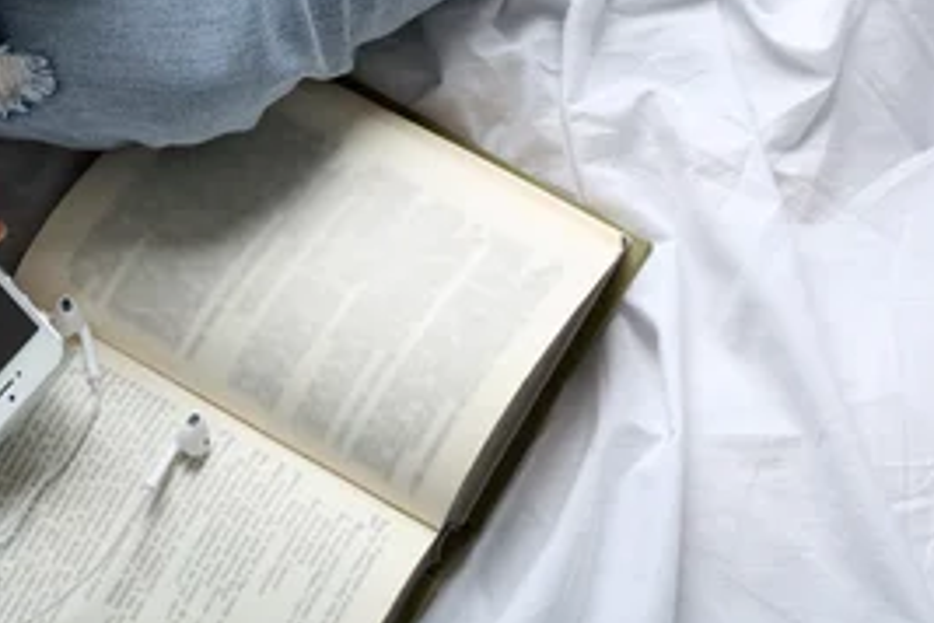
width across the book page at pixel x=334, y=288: 14.7 cm
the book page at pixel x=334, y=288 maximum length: 22.2 cm
